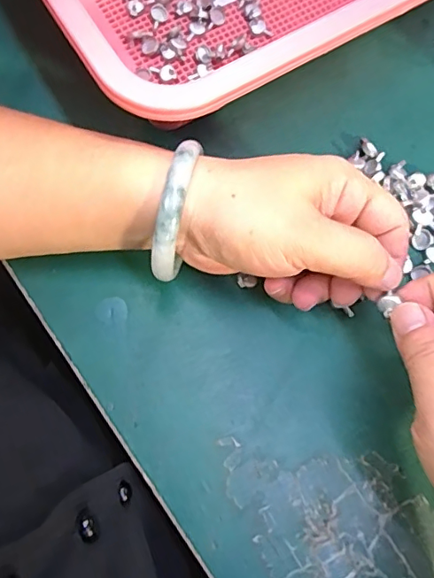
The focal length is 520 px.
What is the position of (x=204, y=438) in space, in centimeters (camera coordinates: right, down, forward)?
(-0.7, 7.4, 27.1)

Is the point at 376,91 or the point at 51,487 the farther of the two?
the point at 376,91

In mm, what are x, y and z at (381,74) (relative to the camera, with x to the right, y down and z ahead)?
(108, -143, 335)

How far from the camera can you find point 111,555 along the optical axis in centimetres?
22.7

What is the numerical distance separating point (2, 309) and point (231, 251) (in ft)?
0.646

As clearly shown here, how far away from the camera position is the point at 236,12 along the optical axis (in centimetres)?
32.0

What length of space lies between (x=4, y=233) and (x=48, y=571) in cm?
14.4

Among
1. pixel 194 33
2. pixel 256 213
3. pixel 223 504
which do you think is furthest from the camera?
pixel 194 33

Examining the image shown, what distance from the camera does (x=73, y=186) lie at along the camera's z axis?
22.9 centimetres

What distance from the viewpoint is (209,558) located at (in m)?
0.259

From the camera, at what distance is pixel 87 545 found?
0.219 metres

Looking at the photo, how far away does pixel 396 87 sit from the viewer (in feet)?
1.094

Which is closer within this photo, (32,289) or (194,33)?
(32,289)

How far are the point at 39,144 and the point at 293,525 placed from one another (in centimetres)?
21.8

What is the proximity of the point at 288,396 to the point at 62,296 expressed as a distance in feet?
0.433

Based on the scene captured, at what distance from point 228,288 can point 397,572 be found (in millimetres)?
156

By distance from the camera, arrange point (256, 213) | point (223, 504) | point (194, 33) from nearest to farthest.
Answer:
1. point (256, 213)
2. point (223, 504)
3. point (194, 33)

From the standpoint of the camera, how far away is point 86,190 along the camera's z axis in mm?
229

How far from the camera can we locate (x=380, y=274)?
0.748ft

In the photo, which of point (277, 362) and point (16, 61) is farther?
point (16, 61)

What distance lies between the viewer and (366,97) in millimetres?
329

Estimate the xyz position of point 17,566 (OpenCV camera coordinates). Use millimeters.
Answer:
(-71, 96, 189)

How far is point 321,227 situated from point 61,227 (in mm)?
121
